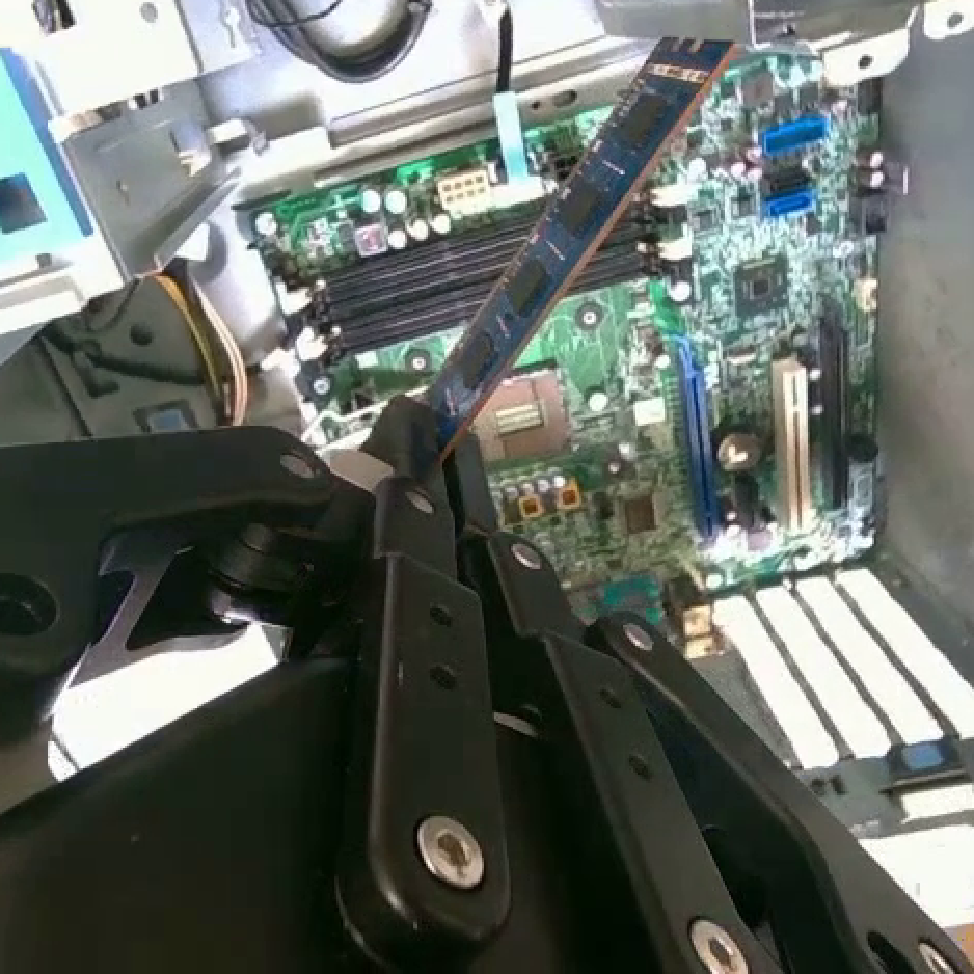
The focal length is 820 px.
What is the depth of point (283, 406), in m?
0.379
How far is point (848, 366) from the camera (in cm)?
35.6
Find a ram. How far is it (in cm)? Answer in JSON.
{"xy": [563, 239], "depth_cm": 14.3}
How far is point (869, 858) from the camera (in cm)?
8.8
